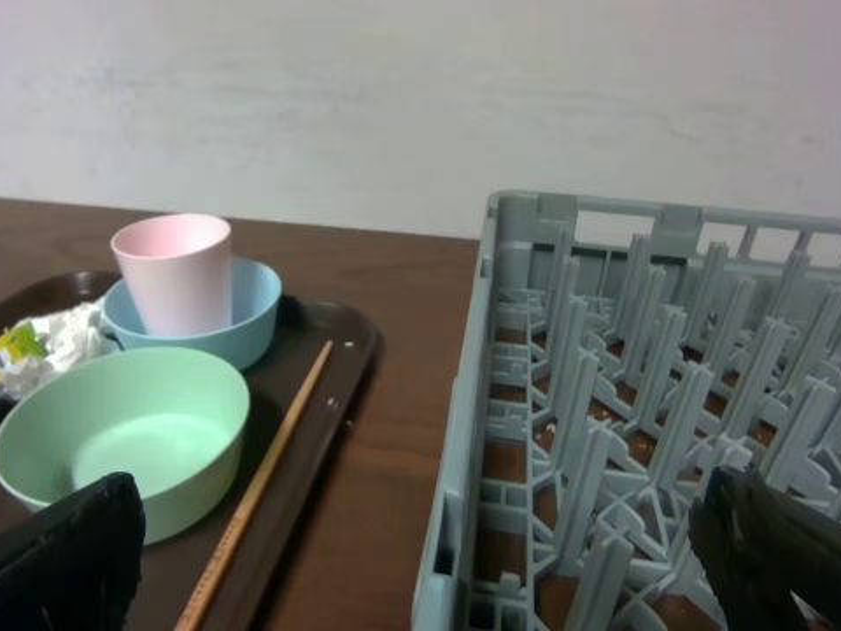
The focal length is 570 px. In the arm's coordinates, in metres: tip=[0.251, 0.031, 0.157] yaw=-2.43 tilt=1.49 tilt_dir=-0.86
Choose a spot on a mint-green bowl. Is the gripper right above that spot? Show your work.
Mint-green bowl: pixel (141, 414)
Where the gripper would land: below the image
Gap right in the image: about -0.161 m
Gap up in the image: about 0.198 m
Image right, in the arm's axes = (cos(yaw), sin(yaw)) = (cos(-2.43), sin(-2.43)) = (-0.757, -0.653)
Image up, in the arm's axes = (-sin(yaw), cos(yaw)) = (0.653, -0.757)
Move = gap right * image right + gap up * image up = -0.161 * (-0.757, -0.653) + 0.198 * (0.653, -0.757) = (0.251, -0.045) m
Goal = tip + move = (0.251, 0.031) + (0.251, -0.045) = (0.502, -0.014) m
Distance to move = sqrt(0.251^2 + (-0.045)^2) = 0.255 m
Lined up (within 0.02 m)? 0.255 >= 0.02, so no
